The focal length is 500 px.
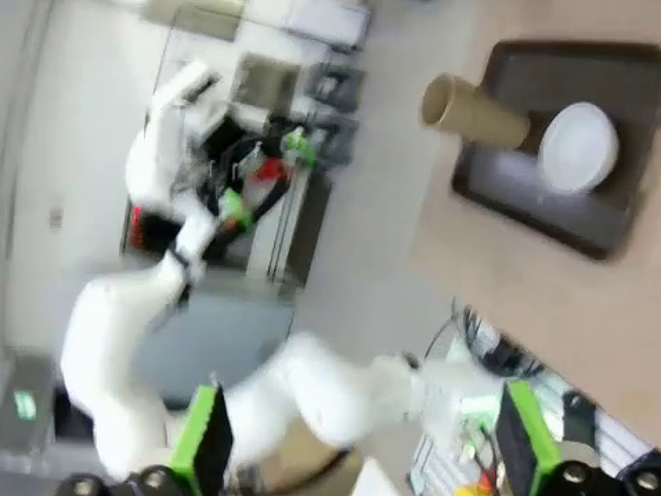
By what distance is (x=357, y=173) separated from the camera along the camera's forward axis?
365.9 centimetres

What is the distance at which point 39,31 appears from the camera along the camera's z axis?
3.568m

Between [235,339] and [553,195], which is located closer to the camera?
[553,195]

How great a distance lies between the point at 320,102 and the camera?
4.055 meters

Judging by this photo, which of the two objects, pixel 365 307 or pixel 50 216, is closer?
pixel 365 307

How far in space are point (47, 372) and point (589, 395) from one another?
4.331 m

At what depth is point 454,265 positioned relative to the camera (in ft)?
2.881

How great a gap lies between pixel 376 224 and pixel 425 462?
2.243 metres

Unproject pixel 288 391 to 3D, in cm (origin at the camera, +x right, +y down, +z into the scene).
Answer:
(-7.0, 23.2, 78.9)

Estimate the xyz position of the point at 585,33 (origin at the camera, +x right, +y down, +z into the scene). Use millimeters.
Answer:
(378, -323, 636)

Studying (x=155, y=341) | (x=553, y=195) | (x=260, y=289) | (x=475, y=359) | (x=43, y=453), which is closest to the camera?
(x=553, y=195)

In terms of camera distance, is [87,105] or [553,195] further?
[87,105]

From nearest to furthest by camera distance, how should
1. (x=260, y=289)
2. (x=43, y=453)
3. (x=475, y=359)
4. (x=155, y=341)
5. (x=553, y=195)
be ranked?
(x=553, y=195), (x=475, y=359), (x=43, y=453), (x=155, y=341), (x=260, y=289)

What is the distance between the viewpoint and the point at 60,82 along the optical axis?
3.843 meters

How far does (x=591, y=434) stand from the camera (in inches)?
26.73

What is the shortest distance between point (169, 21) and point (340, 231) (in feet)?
7.820

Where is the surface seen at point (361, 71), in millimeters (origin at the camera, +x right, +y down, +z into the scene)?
(242, -1437, 3902)

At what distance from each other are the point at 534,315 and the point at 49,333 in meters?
4.905

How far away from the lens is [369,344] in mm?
3069

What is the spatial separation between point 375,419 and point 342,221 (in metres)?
3.054

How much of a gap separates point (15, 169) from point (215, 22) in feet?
7.225

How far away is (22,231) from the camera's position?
4101 mm

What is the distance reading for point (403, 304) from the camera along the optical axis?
2.762 meters
